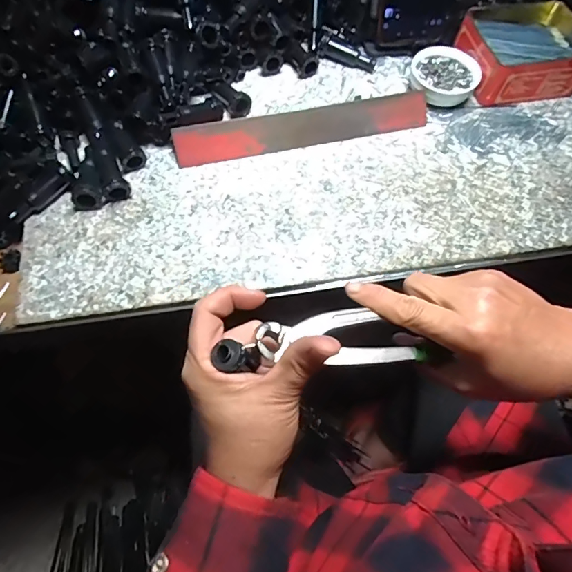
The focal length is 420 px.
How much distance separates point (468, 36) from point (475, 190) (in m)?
0.192

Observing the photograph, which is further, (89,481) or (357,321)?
(89,481)

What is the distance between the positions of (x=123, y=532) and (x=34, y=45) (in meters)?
0.973

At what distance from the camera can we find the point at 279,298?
360 millimetres

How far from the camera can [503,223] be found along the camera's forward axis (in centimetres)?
40.0

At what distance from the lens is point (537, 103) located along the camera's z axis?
477 mm

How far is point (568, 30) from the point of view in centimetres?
48.5

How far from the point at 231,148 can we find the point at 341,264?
0.163 meters

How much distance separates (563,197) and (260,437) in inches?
15.06

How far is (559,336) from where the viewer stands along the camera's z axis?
250 mm

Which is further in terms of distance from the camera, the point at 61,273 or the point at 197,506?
the point at 61,273

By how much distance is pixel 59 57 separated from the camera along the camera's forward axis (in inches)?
15.66

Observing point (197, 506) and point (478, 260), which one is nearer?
point (197, 506)

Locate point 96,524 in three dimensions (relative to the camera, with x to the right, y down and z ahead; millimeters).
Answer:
(-426, 537, 955)

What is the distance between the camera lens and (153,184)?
0.403 meters

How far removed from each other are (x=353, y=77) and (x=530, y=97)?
0.653 feet

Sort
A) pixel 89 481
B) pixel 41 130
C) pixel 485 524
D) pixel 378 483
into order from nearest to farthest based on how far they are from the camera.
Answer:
1. pixel 485 524
2. pixel 378 483
3. pixel 41 130
4. pixel 89 481

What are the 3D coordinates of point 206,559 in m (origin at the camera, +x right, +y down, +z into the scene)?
(-0.043, 0.149, 0.231)

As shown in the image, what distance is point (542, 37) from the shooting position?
0.487 m

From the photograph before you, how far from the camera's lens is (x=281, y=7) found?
48.4cm

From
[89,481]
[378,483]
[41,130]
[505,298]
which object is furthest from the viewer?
[89,481]

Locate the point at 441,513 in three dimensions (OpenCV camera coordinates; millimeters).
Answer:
(92, 134, 250)

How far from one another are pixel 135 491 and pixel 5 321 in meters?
0.785
